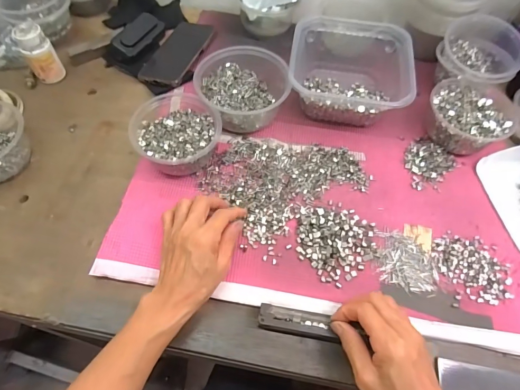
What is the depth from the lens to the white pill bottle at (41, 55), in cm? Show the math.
Edge pixels: (20, 23), (56, 82)
True size across the line of sight: about 10.9 cm
Size in the image = sqrt((56 - 20)^2 + (82 - 23)^2) = 69 px
Focal length: about 340 px
Distance = focal length * true size / size in the image = 340 * 10.9 / 69 = 53.7 cm
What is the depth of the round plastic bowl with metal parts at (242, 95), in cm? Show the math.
Edge pixels: (193, 86), (291, 86)
True size across the line of sight: about 14.5 cm
Size in the image = 291 - 193 = 98 px
Distance = focal length * true size / size in the image = 340 * 14.5 / 98 = 50.3 cm
